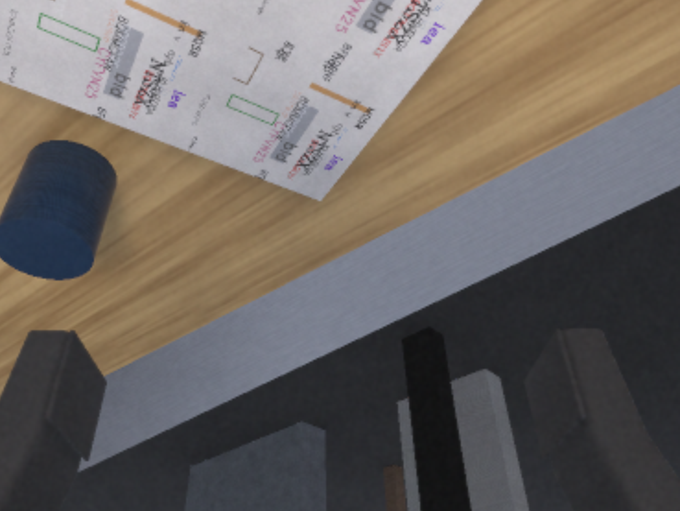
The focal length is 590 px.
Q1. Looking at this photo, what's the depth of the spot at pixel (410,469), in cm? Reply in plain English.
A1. The camera sees the spot at pixel (410,469) at a depth of 218.0 cm.

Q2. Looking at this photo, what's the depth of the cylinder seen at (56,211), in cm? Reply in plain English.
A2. The camera sees the cylinder seen at (56,211) at a depth of 20.1 cm.

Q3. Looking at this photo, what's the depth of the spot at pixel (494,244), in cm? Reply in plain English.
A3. The camera sees the spot at pixel (494,244) at a depth of 28.2 cm.

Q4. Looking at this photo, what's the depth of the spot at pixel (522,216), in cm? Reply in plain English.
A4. The camera sees the spot at pixel (522,216) at a depth of 26.7 cm.

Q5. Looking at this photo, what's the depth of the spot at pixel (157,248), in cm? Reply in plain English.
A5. The camera sees the spot at pixel (157,248) at a depth of 27.4 cm.

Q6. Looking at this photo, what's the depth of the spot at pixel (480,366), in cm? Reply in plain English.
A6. The camera sees the spot at pixel (480,366) at a depth of 214.6 cm.

